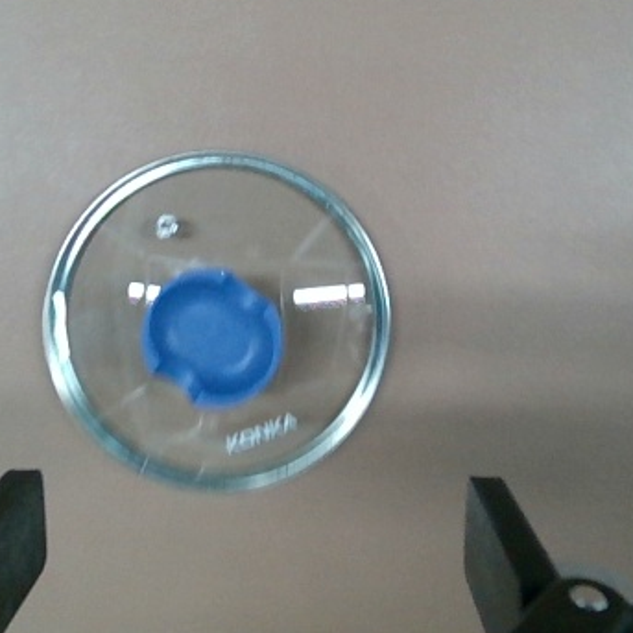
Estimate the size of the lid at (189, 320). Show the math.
Physical span ≈ 17.4 cm
Endpoints: (45, 320), (388, 320)
Apparent span = 388 − 45 = 343 px
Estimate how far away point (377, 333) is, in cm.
37.1
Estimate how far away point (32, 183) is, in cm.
36.0
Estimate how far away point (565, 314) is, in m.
0.379
